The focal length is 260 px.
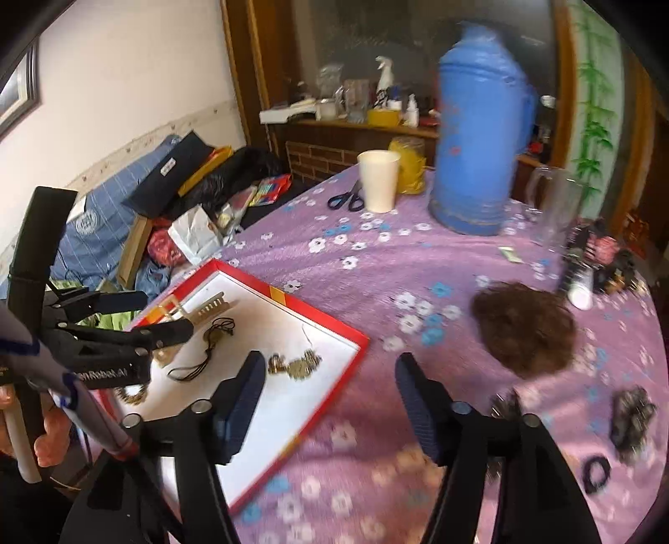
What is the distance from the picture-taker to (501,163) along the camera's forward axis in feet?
0.97

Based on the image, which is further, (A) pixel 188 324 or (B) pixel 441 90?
(B) pixel 441 90

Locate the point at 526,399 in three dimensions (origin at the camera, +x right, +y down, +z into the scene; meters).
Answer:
(0.209, 0.118, 0.195)

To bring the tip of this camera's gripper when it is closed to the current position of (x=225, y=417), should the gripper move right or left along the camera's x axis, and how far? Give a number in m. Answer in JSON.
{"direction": "left", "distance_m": 0.033}

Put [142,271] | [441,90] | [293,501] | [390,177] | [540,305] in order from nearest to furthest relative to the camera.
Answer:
[293,501] < [540,305] < [441,90] < [390,177] < [142,271]

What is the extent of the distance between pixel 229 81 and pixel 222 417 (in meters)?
1.85

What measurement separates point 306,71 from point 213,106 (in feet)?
2.14

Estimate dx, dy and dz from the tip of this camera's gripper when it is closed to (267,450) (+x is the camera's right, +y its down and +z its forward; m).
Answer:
(-0.057, 0.108, 0.064)

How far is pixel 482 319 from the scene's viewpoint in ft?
0.83

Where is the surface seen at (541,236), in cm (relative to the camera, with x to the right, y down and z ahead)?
(41.3, -10.2, 36.7)

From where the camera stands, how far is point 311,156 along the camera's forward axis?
3.305ft

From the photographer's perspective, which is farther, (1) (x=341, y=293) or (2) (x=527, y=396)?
(1) (x=341, y=293)

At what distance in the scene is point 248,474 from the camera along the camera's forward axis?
0.18 meters

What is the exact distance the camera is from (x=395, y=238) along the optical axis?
392mm

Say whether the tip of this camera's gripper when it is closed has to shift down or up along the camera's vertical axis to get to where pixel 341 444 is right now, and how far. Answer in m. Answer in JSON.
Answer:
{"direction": "down", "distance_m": 0.101}

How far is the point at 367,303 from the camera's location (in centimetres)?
31.0

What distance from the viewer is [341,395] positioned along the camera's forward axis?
0.764ft

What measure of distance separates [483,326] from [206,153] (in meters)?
1.14

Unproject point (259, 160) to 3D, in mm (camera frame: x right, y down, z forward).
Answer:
(-342, -623, 1106)

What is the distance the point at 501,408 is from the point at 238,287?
34.8cm

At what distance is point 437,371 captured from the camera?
23.7 cm

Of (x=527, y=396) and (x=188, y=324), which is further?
(x=527, y=396)

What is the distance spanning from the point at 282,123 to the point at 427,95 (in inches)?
25.02

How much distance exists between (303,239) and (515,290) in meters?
0.32

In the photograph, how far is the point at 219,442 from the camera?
61 mm

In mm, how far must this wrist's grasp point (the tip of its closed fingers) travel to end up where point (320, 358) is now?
134

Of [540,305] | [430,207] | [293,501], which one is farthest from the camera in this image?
[430,207]
